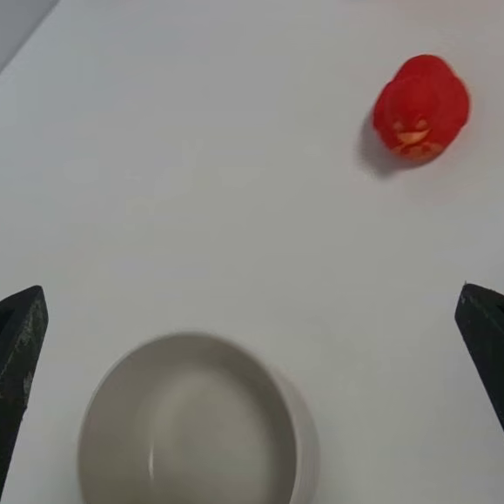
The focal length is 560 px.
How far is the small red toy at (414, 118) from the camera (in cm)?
26.9
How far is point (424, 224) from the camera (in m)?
0.279
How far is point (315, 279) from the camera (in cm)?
29.7
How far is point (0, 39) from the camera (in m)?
0.436
